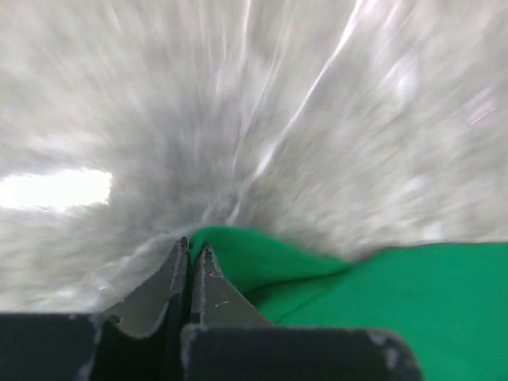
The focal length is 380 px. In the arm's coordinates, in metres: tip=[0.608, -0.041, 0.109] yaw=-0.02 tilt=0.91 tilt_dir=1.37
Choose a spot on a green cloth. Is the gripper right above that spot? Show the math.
Green cloth: at (448, 296)
Where the gripper would land: (174, 237)
Offset right in the image ≈ 0.191 m
Offset up in the image ≈ -0.042 m
Image right, in the arm's axes = (cos(yaw), sin(yaw)) = (cos(-0.02), sin(-0.02)) = (1.000, -0.020)
Image up, in the arm's axes = (-sin(yaw), cos(yaw)) = (0.020, 1.000)
Move = offset right × image right + offset up × image up = 0.191 × (1.000, -0.020) + (-0.042) × (0.020, 1.000) = (0.190, -0.046) m
New position = tip + move = (0.608, -0.041) + (0.190, -0.046) = (0.798, -0.087) m
Length of the move = √(0.190² + (-0.046)²) = 0.195 m
Lined up (within 0.02 m)? 0.195 ≥ 0.02, so no
